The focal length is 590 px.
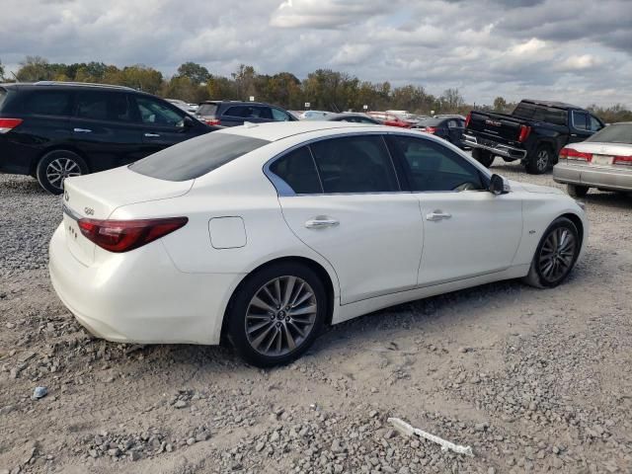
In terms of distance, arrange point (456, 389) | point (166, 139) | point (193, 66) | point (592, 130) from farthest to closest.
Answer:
point (193, 66) → point (592, 130) → point (166, 139) → point (456, 389)

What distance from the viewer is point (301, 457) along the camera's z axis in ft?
9.32

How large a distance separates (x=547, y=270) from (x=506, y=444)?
9.00 ft

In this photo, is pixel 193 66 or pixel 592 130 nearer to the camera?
pixel 592 130

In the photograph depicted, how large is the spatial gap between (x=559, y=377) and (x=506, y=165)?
14.3m

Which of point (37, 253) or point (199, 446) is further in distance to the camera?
point (37, 253)

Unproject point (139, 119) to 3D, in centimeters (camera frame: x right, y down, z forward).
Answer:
(-290, -192, 970)

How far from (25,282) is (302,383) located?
2.81 metres

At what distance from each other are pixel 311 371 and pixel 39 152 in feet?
22.5

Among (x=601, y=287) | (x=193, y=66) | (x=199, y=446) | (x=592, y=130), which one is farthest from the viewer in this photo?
(x=193, y=66)

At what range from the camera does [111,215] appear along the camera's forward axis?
323cm

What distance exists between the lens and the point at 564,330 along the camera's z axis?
4.48 m

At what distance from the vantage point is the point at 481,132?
14766mm

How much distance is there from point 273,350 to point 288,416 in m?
0.59

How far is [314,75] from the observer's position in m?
71.1

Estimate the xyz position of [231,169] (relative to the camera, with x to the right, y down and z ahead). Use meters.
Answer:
(-0.52, -0.42, 3.63)

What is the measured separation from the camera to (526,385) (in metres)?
3.59

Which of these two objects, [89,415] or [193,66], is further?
[193,66]

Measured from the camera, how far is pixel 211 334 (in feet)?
11.2

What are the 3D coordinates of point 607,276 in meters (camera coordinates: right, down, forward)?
(2.93, 0.40, 5.92)

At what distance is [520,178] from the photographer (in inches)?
547

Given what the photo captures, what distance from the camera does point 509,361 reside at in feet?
12.8

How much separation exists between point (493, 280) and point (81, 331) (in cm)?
326
